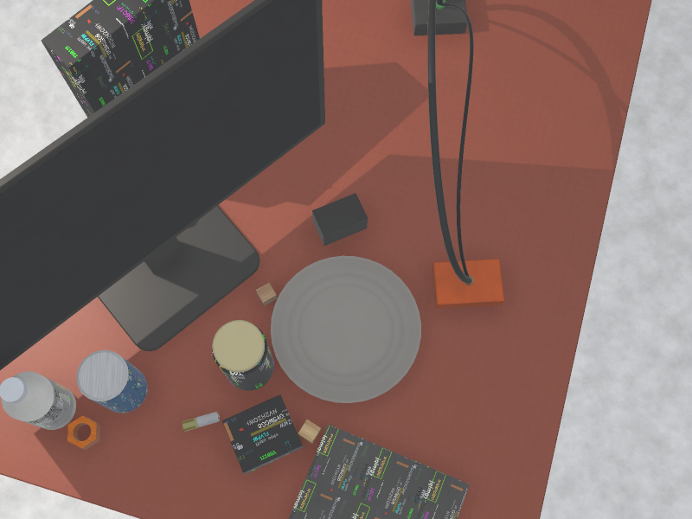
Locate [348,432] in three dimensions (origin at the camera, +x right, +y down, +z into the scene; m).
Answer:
(0.003, 0.239, 1.153)

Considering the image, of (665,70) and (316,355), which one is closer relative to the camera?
(316,355)

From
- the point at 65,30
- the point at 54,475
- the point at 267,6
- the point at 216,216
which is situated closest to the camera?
the point at 267,6

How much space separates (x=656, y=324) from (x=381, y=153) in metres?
1.14

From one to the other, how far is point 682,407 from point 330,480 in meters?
1.24

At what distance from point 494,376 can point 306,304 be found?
0.29 m

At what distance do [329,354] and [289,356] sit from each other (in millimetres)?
57

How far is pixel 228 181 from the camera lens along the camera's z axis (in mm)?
1122

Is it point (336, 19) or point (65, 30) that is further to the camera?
point (336, 19)

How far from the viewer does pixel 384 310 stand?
121.6 cm

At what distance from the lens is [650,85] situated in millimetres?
2316

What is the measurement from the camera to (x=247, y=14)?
0.84 meters

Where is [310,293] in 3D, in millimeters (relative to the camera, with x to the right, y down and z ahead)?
(-51, 50, 1219)

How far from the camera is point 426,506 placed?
1124mm

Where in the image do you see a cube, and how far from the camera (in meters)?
[266, 294], 1.204 meters

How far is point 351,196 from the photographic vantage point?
4.014 feet

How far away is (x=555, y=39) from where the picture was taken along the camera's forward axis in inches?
53.64

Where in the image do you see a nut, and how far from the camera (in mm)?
(77,426), 1151 mm

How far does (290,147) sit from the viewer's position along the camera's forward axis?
3.871 ft
